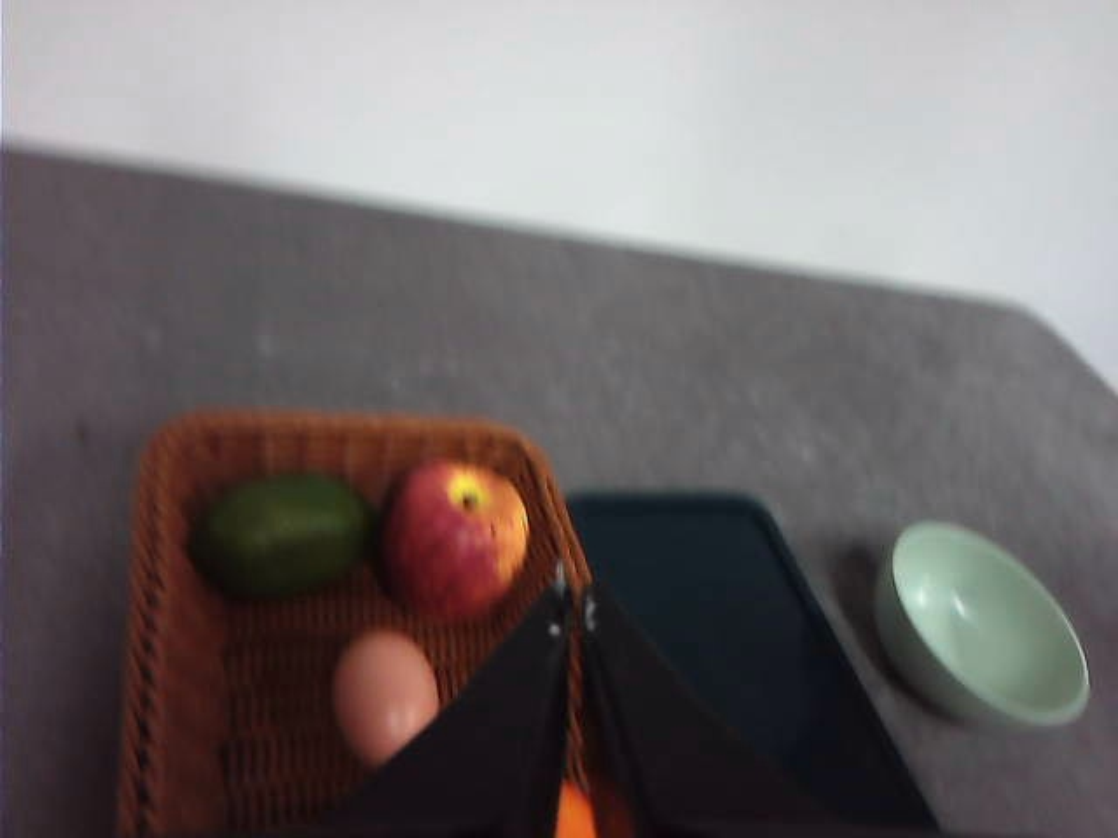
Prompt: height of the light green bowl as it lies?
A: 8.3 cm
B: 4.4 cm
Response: B

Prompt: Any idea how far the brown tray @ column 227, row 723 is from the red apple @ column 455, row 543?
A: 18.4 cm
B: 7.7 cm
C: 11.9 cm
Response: C

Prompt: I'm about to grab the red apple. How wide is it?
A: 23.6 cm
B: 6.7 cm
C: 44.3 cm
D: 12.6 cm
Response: B

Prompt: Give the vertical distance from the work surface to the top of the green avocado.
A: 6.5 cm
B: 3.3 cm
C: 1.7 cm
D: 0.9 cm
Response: A

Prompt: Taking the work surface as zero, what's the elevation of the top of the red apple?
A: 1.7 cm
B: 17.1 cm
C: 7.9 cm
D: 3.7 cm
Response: C

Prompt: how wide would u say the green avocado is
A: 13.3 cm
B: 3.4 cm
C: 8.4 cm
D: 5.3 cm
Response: D

